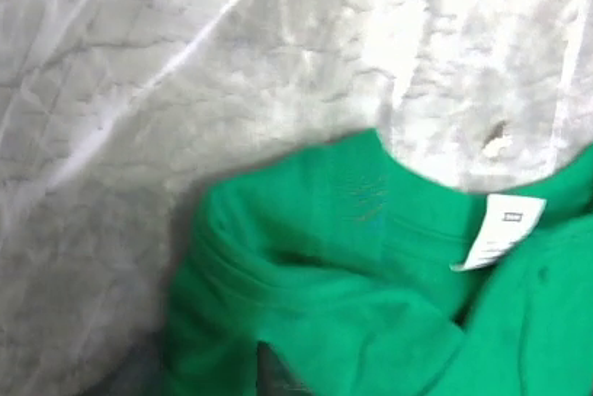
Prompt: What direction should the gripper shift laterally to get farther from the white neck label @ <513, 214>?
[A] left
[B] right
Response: A

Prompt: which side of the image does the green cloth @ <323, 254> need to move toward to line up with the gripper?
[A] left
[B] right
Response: A

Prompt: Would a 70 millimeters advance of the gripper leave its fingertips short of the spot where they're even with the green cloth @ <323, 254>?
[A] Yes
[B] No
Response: B

